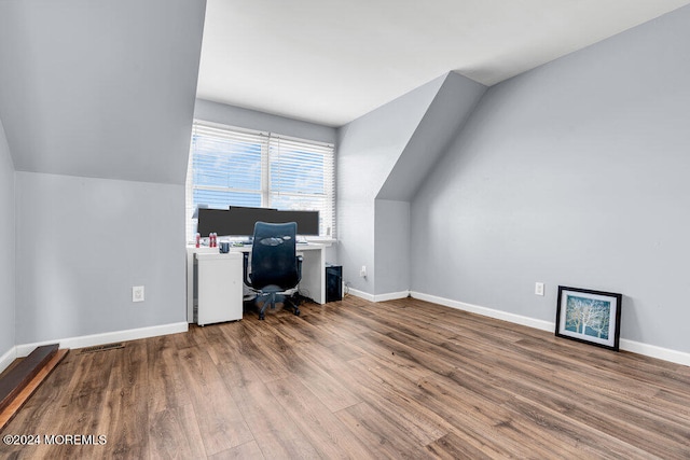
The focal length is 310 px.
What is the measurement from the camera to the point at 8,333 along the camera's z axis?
208cm

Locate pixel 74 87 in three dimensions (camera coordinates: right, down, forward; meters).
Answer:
(-1.68, -0.89, 1.94)

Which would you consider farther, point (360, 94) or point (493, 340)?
point (360, 94)

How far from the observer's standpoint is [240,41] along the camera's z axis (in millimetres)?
2459

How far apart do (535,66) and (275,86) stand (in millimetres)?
2513

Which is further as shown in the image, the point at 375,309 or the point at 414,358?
the point at 375,309

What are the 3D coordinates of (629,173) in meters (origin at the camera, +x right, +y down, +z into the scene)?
(2.16, -0.43, 2.36)

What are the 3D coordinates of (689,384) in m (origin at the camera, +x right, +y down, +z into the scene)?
(2.06, 0.92, 1.86)

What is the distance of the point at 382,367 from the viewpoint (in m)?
2.08

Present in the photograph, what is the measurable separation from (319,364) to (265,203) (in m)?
2.45

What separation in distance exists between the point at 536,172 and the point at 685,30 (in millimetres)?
1253

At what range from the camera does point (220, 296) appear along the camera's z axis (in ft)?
9.75

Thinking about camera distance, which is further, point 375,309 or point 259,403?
point 375,309

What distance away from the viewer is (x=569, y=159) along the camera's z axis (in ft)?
8.78

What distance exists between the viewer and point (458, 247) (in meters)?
3.58

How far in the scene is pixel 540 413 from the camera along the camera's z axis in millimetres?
1575

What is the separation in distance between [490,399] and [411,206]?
9.16 feet

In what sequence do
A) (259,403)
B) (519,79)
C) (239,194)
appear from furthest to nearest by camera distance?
(239,194), (519,79), (259,403)

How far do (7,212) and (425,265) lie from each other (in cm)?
384

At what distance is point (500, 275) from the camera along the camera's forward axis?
125 inches

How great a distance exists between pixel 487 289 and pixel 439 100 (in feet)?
6.63

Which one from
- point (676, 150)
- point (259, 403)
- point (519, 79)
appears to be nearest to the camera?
point (259, 403)

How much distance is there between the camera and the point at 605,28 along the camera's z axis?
233 cm
